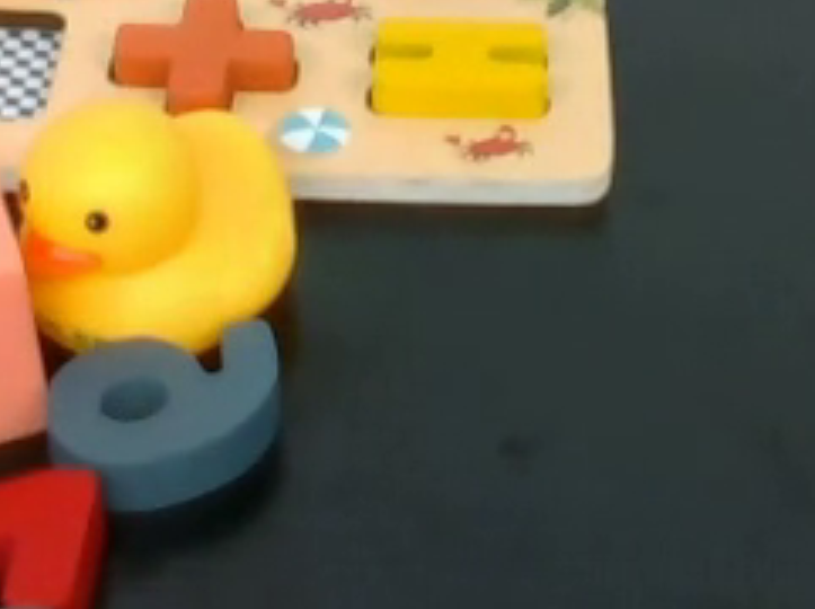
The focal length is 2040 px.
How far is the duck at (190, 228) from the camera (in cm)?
30.9
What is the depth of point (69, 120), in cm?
30.0
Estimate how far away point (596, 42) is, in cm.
37.1
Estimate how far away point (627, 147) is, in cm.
35.8
